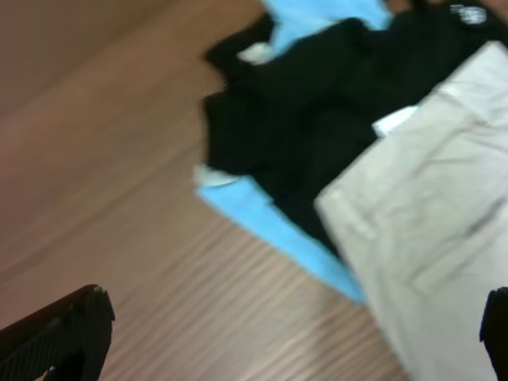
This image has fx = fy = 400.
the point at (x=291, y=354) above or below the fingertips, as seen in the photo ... below
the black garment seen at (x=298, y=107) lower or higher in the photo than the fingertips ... higher
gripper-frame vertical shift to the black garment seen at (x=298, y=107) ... down: 30 mm
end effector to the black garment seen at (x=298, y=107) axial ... 263 mm
